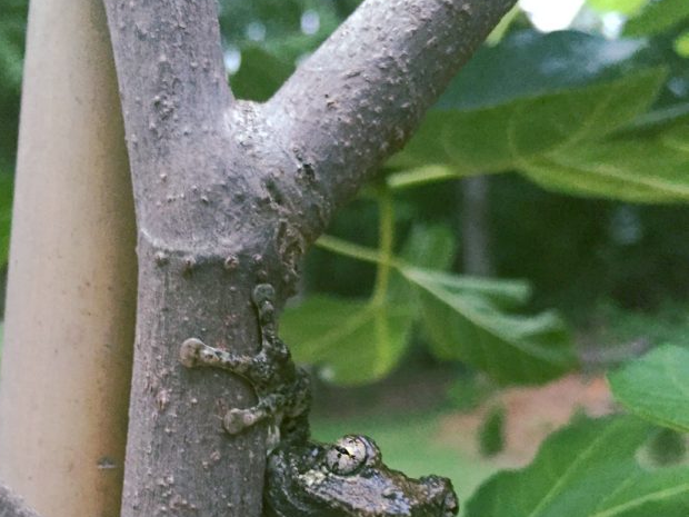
In the depth comparison of the green leaf at pixel (529, 105) and the bamboo stake at pixel (57, 391), the closer one is the bamboo stake.
